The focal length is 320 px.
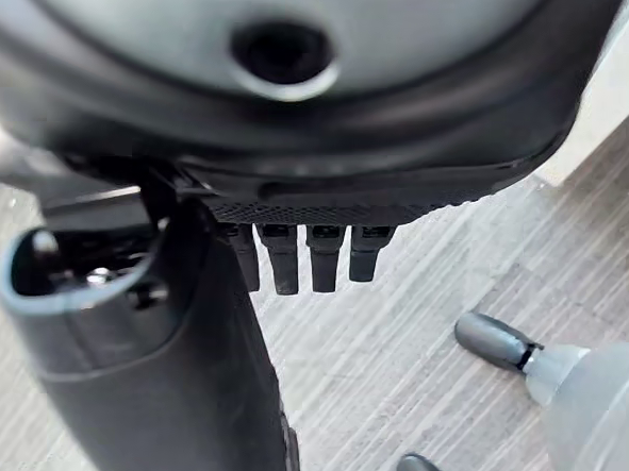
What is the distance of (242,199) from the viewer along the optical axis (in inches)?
2.97

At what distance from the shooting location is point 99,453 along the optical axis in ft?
0.230

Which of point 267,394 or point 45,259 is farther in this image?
point 267,394

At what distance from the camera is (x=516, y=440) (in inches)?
20.81

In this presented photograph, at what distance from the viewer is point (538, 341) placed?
0.538 meters

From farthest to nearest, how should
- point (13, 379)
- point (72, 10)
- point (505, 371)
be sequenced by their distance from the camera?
point (13, 379), point (505, 371), point (72, 10)

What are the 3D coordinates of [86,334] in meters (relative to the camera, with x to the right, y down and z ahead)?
(-0.038, 0.017, 0.053)

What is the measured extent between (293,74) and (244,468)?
89 mm

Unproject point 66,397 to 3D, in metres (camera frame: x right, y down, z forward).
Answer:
(-0.048, 0.031, 0.061)

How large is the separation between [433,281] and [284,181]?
22.65 inches

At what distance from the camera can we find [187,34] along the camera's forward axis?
4.7cm

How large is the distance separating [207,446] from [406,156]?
0.075 metres

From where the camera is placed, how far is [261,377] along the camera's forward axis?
0.081 meters

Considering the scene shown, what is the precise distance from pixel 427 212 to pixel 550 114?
1.42 inches

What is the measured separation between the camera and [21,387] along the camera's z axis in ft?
2.261

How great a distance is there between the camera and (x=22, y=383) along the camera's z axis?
68.9 cm

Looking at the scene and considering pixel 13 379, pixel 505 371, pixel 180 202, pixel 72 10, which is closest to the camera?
pixel 72 10

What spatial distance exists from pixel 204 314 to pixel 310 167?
0.036 metres

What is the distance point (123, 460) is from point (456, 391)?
2.036 ft

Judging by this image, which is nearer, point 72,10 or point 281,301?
point 72,10

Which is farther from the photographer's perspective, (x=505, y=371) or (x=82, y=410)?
(x=505, y=371)

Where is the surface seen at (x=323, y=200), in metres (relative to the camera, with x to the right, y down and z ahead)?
(0.002, -0.009, 0.080)

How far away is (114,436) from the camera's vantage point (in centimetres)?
6.6
